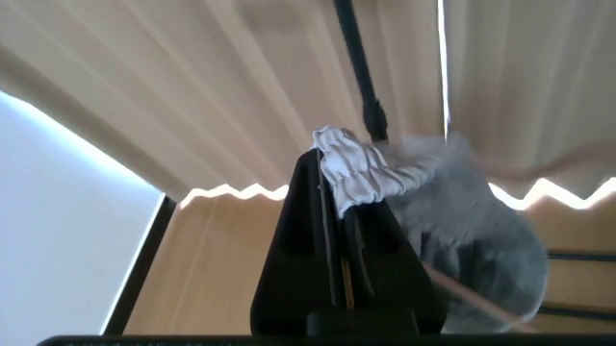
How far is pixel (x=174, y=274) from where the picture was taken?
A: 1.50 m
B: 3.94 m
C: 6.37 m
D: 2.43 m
A
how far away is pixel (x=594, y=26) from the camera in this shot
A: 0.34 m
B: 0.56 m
B
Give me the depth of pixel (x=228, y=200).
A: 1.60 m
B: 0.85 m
A
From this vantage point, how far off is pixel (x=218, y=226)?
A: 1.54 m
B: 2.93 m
A
